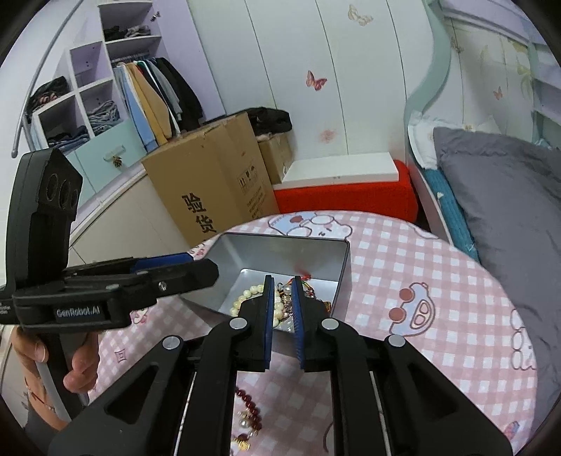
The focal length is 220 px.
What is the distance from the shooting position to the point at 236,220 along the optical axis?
0.895m

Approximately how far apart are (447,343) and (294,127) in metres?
1.327

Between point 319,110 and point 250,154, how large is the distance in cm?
55.6

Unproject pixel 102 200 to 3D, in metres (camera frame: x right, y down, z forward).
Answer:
(-0.815, -0.129, 0.746)

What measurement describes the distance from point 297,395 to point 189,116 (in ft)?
4.548

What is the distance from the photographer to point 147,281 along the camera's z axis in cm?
9.6

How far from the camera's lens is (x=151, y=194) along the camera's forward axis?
911 millimetres

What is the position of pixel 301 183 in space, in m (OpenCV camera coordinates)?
(0.111, -0.240, 1.142)

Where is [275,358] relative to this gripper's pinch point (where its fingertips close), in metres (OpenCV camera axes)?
(-0.005, 0.086, 0.049)

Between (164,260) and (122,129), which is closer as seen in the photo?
(164,260)

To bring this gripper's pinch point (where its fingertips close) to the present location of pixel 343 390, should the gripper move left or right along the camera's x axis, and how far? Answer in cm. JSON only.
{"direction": "right", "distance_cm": 1.7}

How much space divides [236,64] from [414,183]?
1249 millimetres

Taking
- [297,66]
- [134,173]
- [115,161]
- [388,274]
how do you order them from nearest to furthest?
[388,274] → [115,161] → [134,173] → [297,66]

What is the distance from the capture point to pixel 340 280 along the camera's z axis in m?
0.156

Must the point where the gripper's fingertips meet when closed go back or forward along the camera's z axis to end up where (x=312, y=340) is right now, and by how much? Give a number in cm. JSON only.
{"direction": "back", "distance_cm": 5.6}

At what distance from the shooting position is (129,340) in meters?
0.222

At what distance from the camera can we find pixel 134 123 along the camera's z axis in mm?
835

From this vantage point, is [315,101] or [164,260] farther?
[315,101]

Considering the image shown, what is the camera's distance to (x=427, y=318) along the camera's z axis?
0.527 ft

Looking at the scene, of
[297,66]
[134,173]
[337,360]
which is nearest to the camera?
[337,360]

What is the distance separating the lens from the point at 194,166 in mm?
753

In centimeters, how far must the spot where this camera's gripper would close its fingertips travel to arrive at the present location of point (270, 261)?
11.7

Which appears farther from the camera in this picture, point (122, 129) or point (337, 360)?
point (122, 129)

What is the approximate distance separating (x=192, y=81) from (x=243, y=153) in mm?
778

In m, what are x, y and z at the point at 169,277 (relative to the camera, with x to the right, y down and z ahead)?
(-0.060, 0.027, 0.105)

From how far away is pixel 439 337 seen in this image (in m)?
0.141

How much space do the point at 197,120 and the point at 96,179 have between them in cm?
72.7
